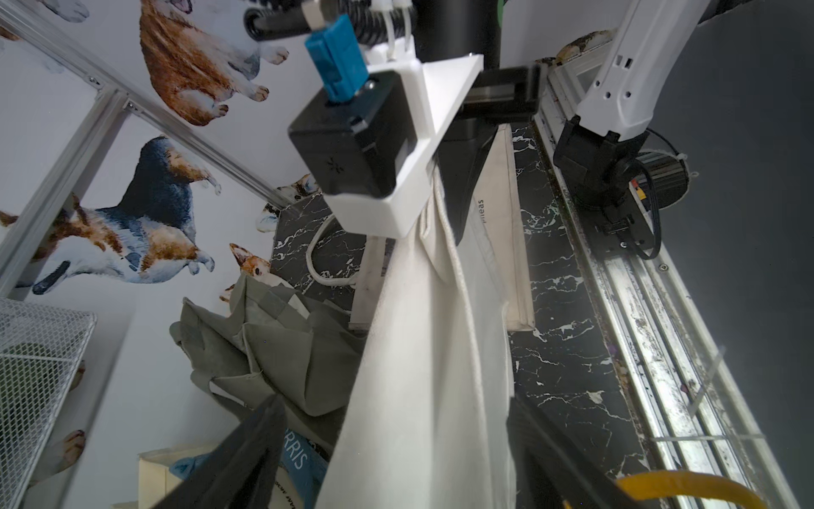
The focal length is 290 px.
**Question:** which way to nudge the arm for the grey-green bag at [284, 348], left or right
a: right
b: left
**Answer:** b

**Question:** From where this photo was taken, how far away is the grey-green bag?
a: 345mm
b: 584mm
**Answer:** a

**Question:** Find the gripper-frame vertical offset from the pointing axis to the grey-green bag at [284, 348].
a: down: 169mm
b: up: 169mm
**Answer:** a

